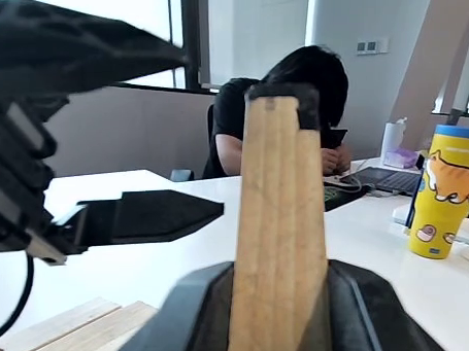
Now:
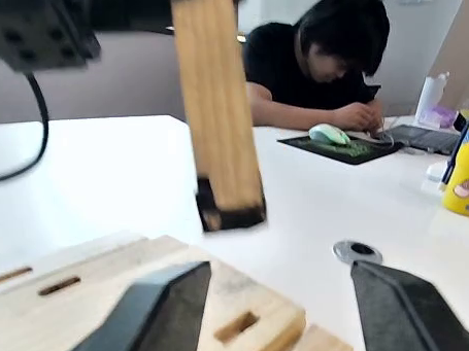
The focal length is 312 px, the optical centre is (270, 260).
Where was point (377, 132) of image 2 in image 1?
[345, 175]
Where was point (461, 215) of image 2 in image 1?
[426, 258]
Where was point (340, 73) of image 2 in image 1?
hidden
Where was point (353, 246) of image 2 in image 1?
hidden
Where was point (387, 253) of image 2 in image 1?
hidden
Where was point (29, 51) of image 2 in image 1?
moved
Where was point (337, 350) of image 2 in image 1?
out of view
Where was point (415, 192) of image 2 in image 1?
[383, 236]
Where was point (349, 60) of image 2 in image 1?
hidden
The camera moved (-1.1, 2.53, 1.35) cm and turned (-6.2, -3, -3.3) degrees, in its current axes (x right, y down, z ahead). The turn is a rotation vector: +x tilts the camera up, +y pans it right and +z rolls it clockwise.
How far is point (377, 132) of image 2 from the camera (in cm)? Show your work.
In image 1: (345, 175)
Lens distortion: small
Corrected for the turn = (345, 175) rotated by (6.2, 3, 3.3) degrees = (372, 141)
Parallax in y = 141 - 132 = 9 px, too small to triangulate
Depth by eye: about 99.3 cm
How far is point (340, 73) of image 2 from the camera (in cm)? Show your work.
In image 1: hidden, so can't triangulate
Depth by eye: about 98.3 cm
